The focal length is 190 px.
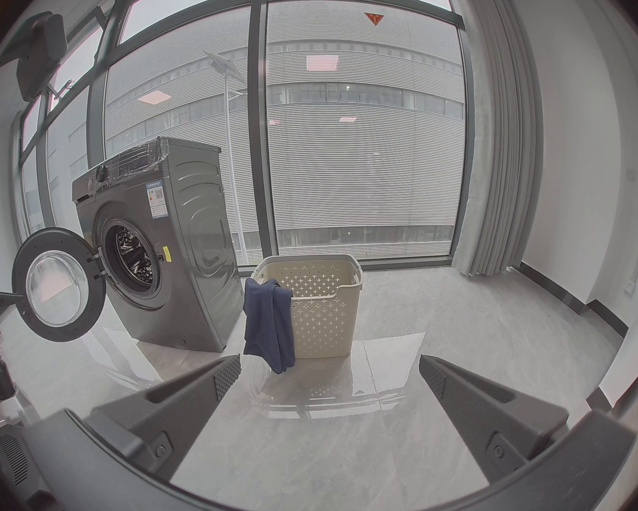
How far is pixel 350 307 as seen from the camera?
1.981 ft

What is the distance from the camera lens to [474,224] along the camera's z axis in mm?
1052

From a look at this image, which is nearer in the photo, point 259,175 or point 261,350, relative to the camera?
point 261,350

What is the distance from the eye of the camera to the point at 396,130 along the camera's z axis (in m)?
1.08

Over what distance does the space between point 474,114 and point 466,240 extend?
0.92m

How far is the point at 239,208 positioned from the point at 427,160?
1359mm

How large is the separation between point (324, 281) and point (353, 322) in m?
0.25

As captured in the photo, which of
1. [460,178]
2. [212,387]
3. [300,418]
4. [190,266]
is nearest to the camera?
[212,387]

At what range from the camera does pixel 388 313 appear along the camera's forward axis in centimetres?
93.8

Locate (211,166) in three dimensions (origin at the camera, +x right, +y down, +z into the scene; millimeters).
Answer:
(-451, -371, 704)

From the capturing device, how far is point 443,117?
1026 millimetres

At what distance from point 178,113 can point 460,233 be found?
2173 mm

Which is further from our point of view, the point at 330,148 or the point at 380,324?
the point at 330,148

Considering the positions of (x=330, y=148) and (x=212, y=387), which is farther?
(x=330, y=148)

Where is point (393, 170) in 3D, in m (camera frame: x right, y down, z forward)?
(0.506, -0.581, 1.194)

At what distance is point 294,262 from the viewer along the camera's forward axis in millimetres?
804

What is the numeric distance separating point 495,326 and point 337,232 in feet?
3.73

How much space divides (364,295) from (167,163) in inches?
43.16

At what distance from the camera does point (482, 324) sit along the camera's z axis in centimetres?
77.0

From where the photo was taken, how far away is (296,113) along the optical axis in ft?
3.36

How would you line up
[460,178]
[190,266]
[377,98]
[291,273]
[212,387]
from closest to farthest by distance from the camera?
[212,387] → [190,266] → [291,273] → [377,98] → [460,178]

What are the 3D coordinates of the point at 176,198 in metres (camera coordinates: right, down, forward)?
(-0.442, -0.177, 0.505)

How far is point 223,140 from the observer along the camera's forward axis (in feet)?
3.53
